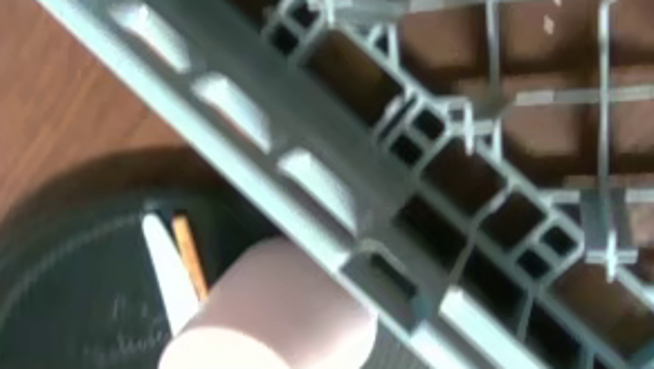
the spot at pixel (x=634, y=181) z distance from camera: 0.281 m.
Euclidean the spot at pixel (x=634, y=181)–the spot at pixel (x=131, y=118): 0.223 m.
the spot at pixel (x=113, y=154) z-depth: 0.357 m.
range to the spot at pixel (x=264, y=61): 0.288 m.
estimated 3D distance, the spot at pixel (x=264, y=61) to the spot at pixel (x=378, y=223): 0.083 m.
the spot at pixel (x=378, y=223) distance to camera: 0.249 m.
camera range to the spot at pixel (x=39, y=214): 0.377 m.
